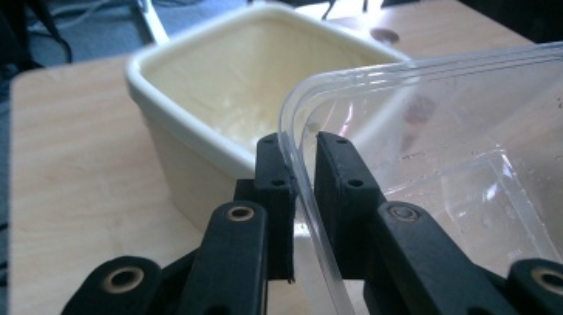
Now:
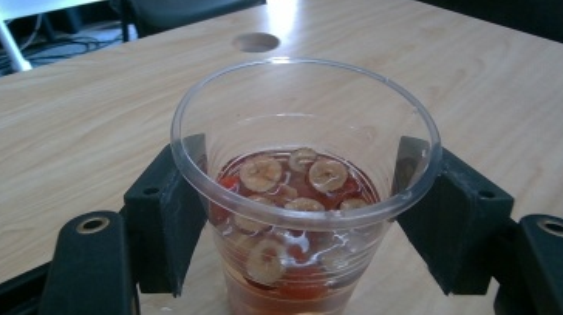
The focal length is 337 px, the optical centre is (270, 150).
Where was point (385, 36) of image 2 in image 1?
[466, 45]
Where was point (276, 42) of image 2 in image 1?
[397, 38]
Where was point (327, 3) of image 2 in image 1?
[431, 13]
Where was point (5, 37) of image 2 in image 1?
out of view
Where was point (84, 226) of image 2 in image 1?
on the gripper
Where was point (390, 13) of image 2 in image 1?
[473, 28]
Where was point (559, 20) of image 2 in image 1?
out of view
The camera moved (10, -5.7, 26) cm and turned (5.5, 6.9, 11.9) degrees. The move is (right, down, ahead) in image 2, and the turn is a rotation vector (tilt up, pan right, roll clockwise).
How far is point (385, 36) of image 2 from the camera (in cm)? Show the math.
Match in image 1: (466, 45)
Lens distortion: small
With the camera's turn undone = (466, 45) rotated by (-5.5, -6.9, -11.9) degrees = (391, 53)
Shift in y = 53 − 36 = 17 px
Pixels from centre = 53 − 150 = -97 px
Depth = (focal length × move down − pixels from centre × move ahead) / shift = (337 × (-5.7) − (-97) × 26) / 17 = (-1920.9 − (-2522)) / 17 = 601.1 / 17 = 35.4 cm
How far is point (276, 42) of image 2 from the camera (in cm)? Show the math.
Match in image 1: (397, 38)
Lens distortion: small
With the camera's turn undone = (397, 38) rotated by (-5.5, -6.9, -11.9) degrees = (329, 58)
Shift in x = 329 − 276 = 53 px
Pixels from centre = 329 − 270 = 59 px
Depth = (focal length × move right − pixels from centre × move ahead) / shift = (337 × 10 − 59 × 26) / 53 = (3370 − 1534) / 53 = 1836 / 53 = 34.6 cm
